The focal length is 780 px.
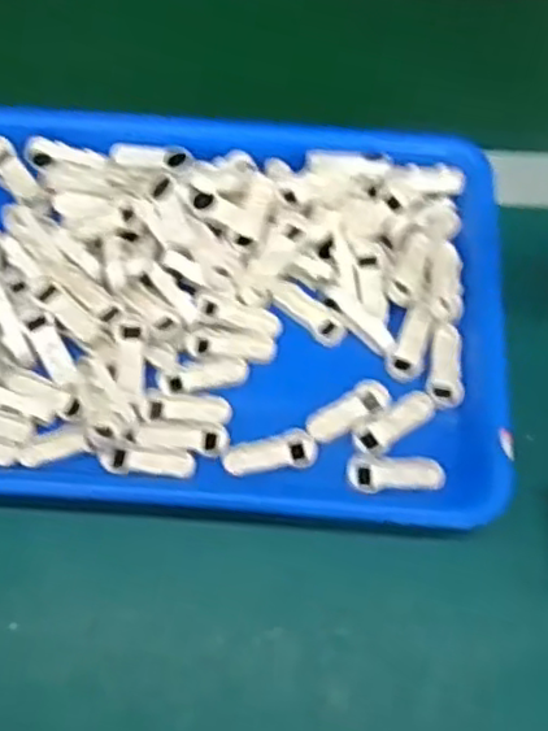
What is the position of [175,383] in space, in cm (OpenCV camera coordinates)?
(-5.7, 1.1, 45.1)

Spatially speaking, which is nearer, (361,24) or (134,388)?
(134,388)

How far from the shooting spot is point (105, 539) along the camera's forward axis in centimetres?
42.5

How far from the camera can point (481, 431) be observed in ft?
1.416

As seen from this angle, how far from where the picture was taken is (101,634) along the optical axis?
0.405m

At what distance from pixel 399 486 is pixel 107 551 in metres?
0.164

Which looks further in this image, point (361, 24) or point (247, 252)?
point (361, 24)

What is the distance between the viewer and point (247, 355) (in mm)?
459

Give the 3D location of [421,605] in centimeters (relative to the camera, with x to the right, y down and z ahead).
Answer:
(7.7, 12.6, 40.7)

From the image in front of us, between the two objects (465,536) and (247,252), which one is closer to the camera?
(465,536)

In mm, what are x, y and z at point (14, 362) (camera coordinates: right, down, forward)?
(-148, -1, 445)

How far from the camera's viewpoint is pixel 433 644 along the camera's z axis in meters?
0.398

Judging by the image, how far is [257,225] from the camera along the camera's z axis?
481 millimetres

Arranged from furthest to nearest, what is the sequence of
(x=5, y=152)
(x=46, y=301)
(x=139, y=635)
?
(x=5, y=152), (x=46, y=301), (x=139, y=635)

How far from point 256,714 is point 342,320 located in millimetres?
225

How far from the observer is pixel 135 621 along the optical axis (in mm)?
410

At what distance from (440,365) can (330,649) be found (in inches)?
6.84

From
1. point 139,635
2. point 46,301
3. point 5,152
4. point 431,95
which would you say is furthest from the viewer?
point 431,95

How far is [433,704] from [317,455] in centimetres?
14.0

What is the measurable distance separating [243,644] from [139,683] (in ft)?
0.188

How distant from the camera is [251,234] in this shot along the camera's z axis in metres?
0.480

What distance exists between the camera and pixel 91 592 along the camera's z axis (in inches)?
16.28

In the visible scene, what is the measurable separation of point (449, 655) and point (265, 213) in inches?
10.69
